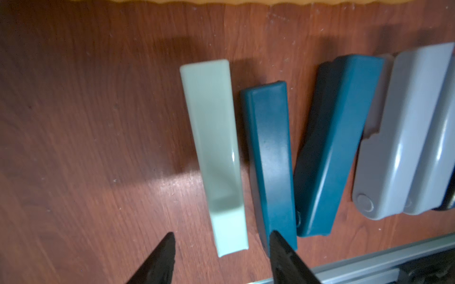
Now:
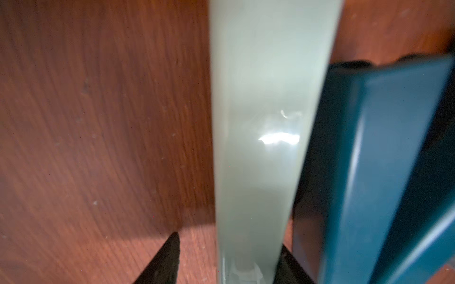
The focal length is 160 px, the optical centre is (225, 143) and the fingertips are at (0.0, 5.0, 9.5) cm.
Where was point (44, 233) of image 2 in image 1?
[77, 206]
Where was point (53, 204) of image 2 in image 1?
[86, 182]
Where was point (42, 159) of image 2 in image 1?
[84, 150]
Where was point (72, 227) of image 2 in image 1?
[97, 201]
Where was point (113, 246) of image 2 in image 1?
[124, 216]
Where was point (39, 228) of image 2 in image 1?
[74, 202]
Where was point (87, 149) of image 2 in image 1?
[113, 143]
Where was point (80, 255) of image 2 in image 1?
[99, 225]
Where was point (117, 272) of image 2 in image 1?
[126, 241]
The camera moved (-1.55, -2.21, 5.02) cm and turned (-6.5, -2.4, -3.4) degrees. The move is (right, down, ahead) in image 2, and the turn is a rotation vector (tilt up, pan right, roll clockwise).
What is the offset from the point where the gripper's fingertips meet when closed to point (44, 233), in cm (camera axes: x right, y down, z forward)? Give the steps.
In image 1: (77, 206)
Lens distortion: small
Corrected for the turn = (77, 206) rotated by (6.5, 2.4, 3.4) degrees = (91, 176)
Disparity in y = 176 - 233 = -57 px
Pixels from centre = 176 - 143 = 33 px
Depth = (focal length × move down - pixels from centre × move ahead) / disparity = (160 × (-2.21) - 33 × 5.02) / (-57) = (-353.6 - 165.66) / (-57) = -519.26 / (-57) = 9.1 cm
Right of the camera ≈ -10.4 cm
Down from the camera ≈ 4.9 cm
From the fingertips = (right, down, depth) - fingertips = (-10.4, 4.9, 9.1) - (0.0, 5.0, 9.5) = (-10.4, -0.1, -0.4) cm
Is that point where the fingertips would close? no
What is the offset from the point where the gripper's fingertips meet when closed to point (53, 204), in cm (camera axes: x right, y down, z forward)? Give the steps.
In image 1: (86, 182)
Lens distortion: small
Corrected for the turn = (86, 182) rotated by (6.5, 2.4, 3.4) degrees = (98, 155)
Disparity in y = 155 - 204 = -49 px
Pixels from centre = 155 - 143 = 12 px
Depth = (focal length × move down - pixels from centre × move ahead) / disparity = (160 × (-2.21) - 12 × 5.02) / (-49) = (-353.6 - 60.24) / (-49) = -413.84 / (-49) = 8.4 cm
Right of the camera ≈ -9.0 cm
Down from the camera ≈ 3.0 cm
From the fingertips = (right, down, depth) - fingertips = (-9.0, 3.0, 8.4) - (0.0, 5.0, 9.5) = (-9.0, -2.0, -1.1) cm
Is that point where the fingertips would close? no
